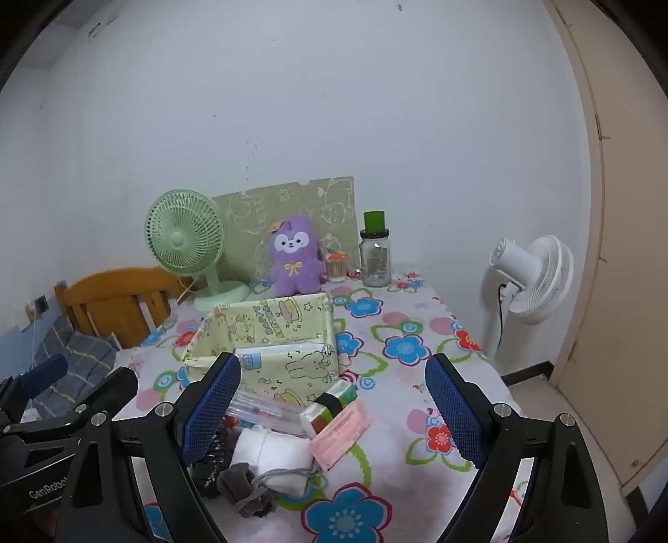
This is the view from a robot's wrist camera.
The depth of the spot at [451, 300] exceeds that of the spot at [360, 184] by 5 inches.
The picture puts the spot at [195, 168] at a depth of 25 inches.
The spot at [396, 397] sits 12 inches from the camera.
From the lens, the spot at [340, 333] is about 19 inches away.
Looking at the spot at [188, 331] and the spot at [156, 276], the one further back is the spot at [156, 276].
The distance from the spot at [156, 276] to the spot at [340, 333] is 27 inches.
